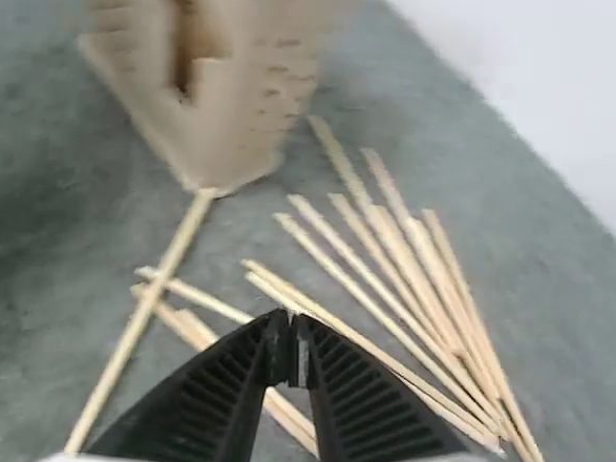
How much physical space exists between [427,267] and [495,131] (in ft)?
0.503

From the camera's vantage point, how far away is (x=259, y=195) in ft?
1.010

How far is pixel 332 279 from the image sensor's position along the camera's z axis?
0.302 metres

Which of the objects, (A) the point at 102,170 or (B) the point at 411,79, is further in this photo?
(B) the point at 411,79

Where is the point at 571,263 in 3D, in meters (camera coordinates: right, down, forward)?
(0.208, 0.025, 0.378)

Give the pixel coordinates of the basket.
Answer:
(221, 88)

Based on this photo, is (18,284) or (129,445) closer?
(129,445)

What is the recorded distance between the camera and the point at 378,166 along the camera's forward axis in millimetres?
348

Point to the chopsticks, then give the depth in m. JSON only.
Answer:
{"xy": [401, 276], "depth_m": 0.321}

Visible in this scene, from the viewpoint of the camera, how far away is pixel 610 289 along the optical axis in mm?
382

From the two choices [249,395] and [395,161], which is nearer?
[249,395]

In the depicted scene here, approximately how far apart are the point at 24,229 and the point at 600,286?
40.5cm

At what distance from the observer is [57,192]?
0.269m

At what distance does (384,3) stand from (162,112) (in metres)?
0.239

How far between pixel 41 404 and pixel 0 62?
7.95 inches

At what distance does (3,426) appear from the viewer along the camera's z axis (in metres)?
0.221

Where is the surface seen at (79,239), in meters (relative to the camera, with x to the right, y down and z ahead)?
(-0.125, 0.005, 0.263)

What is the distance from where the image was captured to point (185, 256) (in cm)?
27.7

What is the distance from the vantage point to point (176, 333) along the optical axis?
26.0cm
